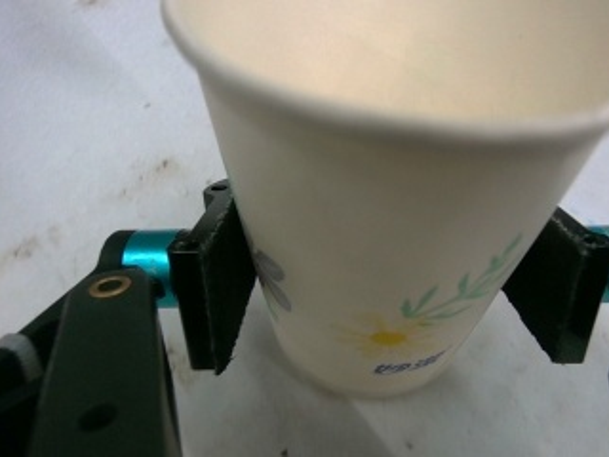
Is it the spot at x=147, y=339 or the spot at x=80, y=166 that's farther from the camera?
spot at x=80, y=166
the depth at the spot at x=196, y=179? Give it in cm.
15.5
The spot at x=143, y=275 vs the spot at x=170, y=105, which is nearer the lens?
spot at x=143, y=275
